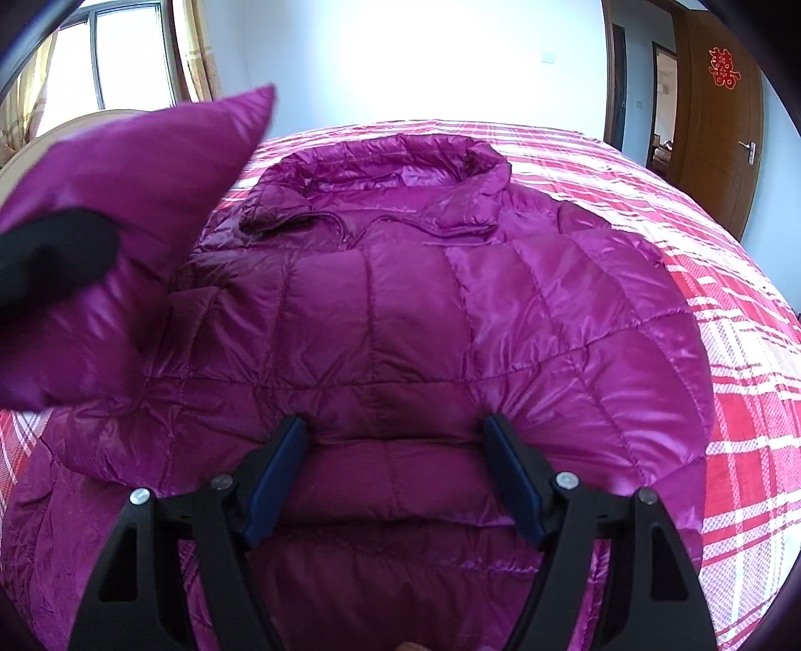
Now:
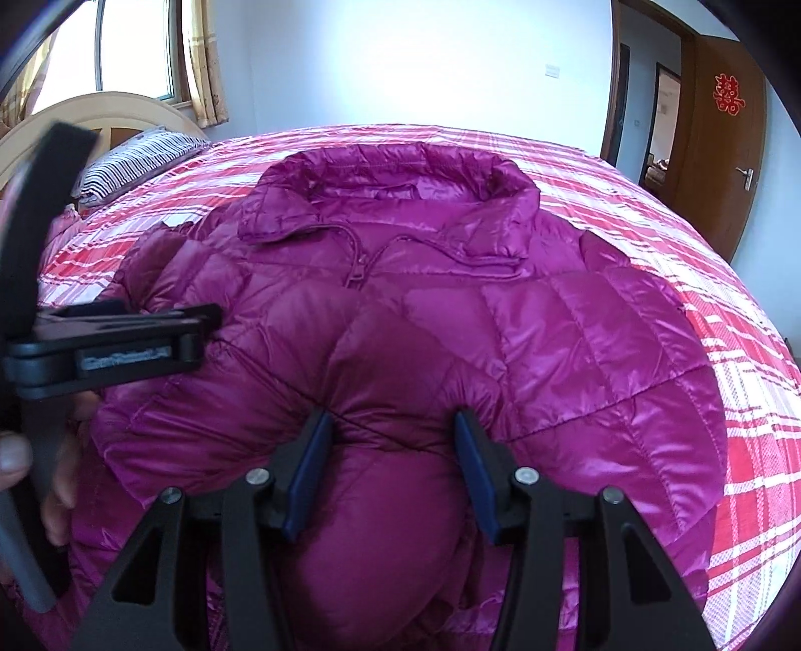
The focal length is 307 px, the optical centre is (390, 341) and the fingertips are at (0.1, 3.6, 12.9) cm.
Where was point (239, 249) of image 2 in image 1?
[240, 239]
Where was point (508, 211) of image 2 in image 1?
[478, 185]
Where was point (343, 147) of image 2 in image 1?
[332, 145]
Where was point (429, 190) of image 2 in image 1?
[413, 177]
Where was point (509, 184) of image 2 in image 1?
[483, 163]
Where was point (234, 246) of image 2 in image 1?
[235, 237]
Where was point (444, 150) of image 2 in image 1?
[421, 138]
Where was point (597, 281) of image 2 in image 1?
[563, 241]
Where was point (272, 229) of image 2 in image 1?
[268, 219]
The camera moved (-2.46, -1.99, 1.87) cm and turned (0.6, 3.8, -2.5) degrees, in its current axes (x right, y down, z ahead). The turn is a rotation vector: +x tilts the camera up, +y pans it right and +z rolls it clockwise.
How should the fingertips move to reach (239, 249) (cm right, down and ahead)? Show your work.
Same point in image 1: (240, 239)
Lens distortion: too large to triangulate
Depth ≈ 19.4 cm
Right of the camera ≈ -10.9 cm
Down from the camera ≈ -6.6 cm
From the fingertips = (right, down, depth) - fingertips = (-10.9, -6.6, 19.4) - (0.1, 3.6, 12.9) = (-11.0, -10.2, 6.5) cm
Between the fingers? no
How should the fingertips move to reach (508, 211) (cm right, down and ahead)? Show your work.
Same point in image 1: (478, 185)
Lens distortion: large, but it mostly cancels out here
Corrected for the turn = (478, 185) rotated by (-0.6, -3.8, 2.5) degrees = (462, 195)
Parallax in x = 462 - 508 = -46 px
Pixels from centre = 462 - 390 = 72 px
Depth = (focal length × move right - pixels from centre × move ahead) / parallax = (307 × (-2.46) - 72 × 1.87) / (-46) = (-755.22 - 134.64) / (-46) = -889.86 / (-46) = 19.3 cm
Right of the camera ≈ 8.4 cm
Down from the camera ≈ -9.3 cm
From the fingertips = (right, down, depth) - fingertips = (8.4, -9.3, 19.3) - (0.1, 3.6, 12.9) = (8.3, -12.9, 6.4) cm
Between the fingers? no
